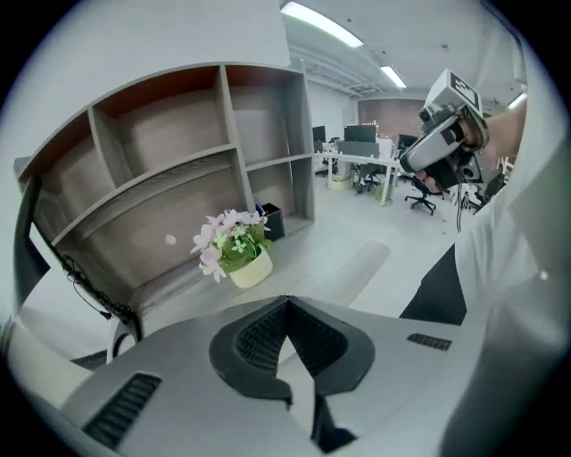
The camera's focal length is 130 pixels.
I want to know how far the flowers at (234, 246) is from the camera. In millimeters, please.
I'd say 288 mm.
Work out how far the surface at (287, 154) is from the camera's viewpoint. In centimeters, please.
Roughly 52.5 cm.
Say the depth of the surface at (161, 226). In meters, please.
Roughly 0.363 m.
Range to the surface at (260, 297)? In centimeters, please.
About 33.1 cm from the camera.
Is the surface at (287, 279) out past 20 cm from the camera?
Yes.
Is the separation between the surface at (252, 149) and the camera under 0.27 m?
No.
